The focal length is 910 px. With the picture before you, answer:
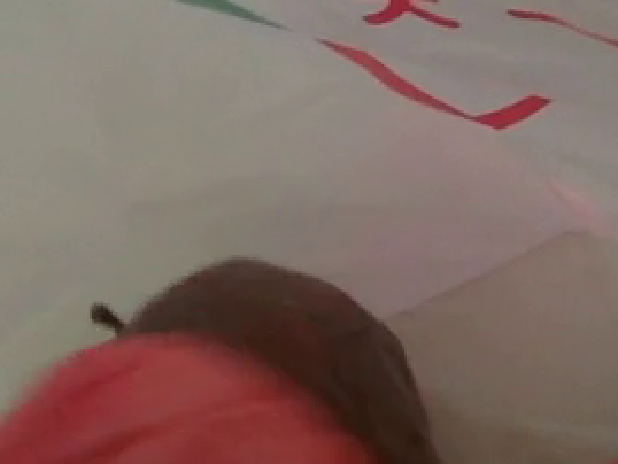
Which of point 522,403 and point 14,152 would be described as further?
point 14,152

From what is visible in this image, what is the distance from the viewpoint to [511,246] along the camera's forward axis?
28.0cm

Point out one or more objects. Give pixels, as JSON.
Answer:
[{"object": "dark brown fruit", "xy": [338, 357]}]

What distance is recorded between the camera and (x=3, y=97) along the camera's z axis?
347mm

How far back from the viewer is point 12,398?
271 mm

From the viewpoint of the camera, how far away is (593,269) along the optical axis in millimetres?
272

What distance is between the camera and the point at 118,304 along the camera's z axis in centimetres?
28.5

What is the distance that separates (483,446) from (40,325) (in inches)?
5.45

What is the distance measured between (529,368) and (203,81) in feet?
0.52

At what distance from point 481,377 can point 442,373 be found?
1.1 cm

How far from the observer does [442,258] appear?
0.921 ft

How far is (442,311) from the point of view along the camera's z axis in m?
0.27

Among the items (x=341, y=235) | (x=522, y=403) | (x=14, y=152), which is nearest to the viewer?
(x=522, y=403)

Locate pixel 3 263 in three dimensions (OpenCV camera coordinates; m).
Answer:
(-0.102, 0.010, 0.300)

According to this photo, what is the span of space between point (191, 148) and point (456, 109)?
0.09 m

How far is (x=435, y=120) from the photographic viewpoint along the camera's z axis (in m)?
0.31

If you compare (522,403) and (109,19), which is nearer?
(522,403)

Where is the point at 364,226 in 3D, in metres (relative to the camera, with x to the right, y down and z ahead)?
(0.017, -0.002, 0.291)
